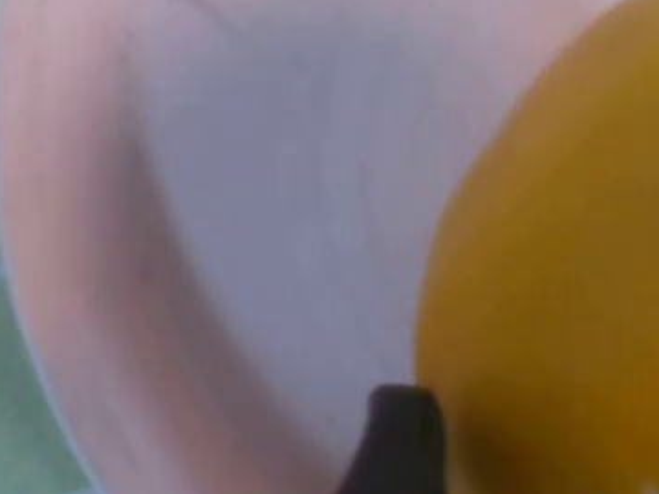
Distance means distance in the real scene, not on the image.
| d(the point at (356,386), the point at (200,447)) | 1 in |
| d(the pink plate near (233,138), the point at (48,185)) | 1 in |
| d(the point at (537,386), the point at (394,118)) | 3 in |
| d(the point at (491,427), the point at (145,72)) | 3 in |
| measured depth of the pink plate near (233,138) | 6 in |
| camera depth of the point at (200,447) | 7 in |
